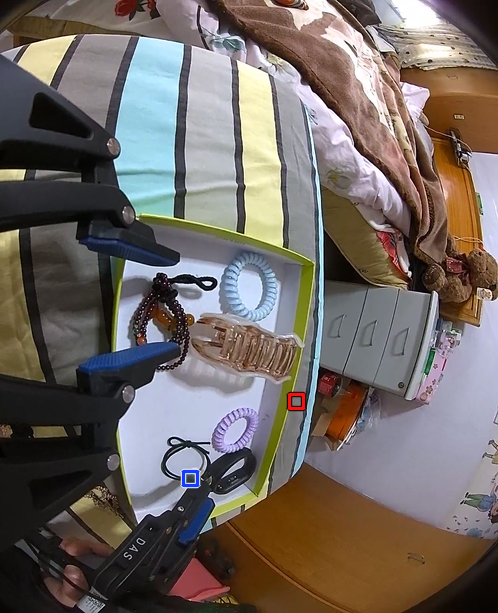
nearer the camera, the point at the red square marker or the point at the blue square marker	The point at the blue square marker
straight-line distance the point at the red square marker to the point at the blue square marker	156 mm
